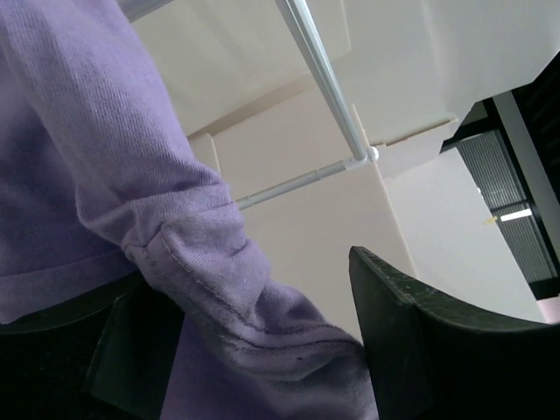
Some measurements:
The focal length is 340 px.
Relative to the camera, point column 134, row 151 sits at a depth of 9.1 cm.
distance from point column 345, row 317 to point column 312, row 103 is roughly 49.9 cm
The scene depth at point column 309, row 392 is 11.6 cm.
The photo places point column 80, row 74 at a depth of 8.4 cm.
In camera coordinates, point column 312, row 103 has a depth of 81.8 cm.
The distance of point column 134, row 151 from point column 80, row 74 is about 2.2 cm.
